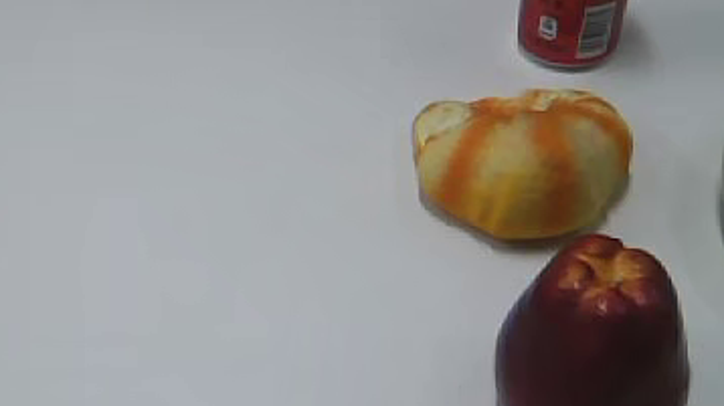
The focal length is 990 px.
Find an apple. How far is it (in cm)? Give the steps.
Position in the image: (593, 360)
Endpoints: (496, 367), (684, 338)
Size in pixels = sqrt((684 - 496)**2 + (367 - 338)**2) = 190 px
Real size ~ 6.4 cm
Depth = focal length * real size / size in pixels = 990 * 6.4 / 190 = 33.3 cm
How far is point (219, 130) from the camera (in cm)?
51.5
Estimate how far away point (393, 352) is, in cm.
40.7
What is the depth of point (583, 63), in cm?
53.4
